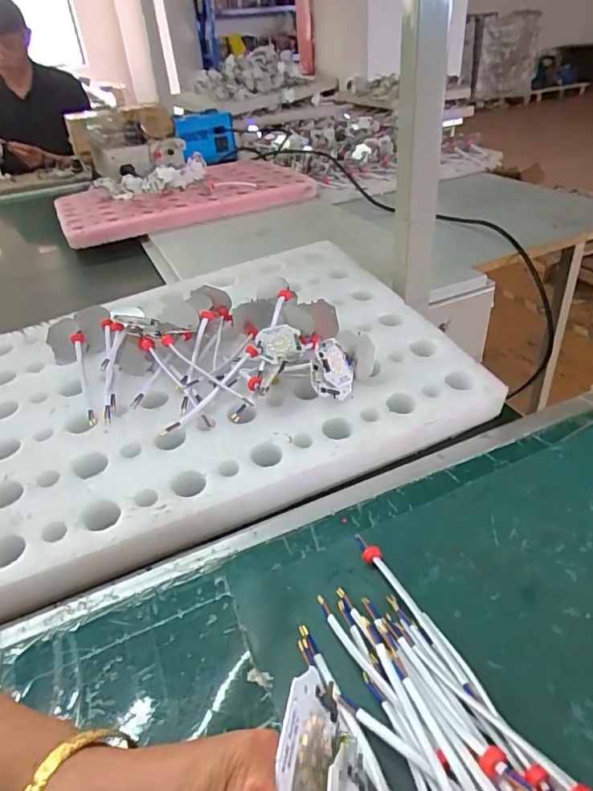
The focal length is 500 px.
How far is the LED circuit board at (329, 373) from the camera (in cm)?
47.5
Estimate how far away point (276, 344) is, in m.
0.506
